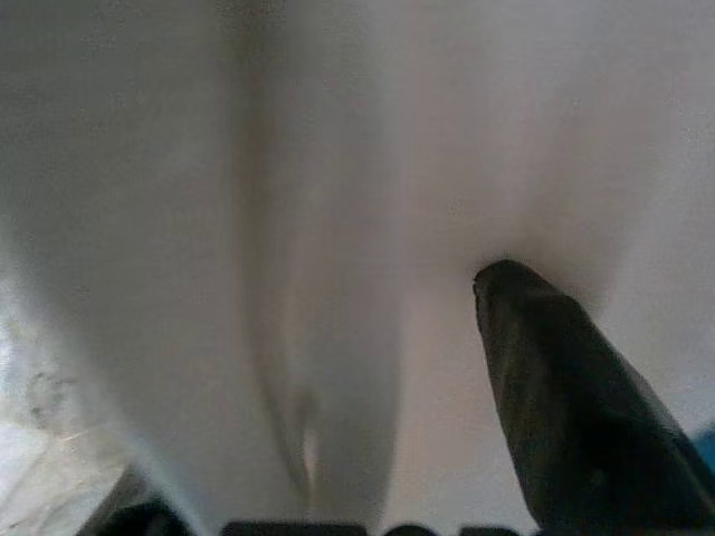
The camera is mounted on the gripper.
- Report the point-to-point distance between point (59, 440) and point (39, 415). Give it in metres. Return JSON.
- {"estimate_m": 0.056}
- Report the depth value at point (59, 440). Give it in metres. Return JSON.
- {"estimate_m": 0.717}
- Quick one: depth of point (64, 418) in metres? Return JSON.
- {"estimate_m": 0.734}
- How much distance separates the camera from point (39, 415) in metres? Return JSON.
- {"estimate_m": 0.733}
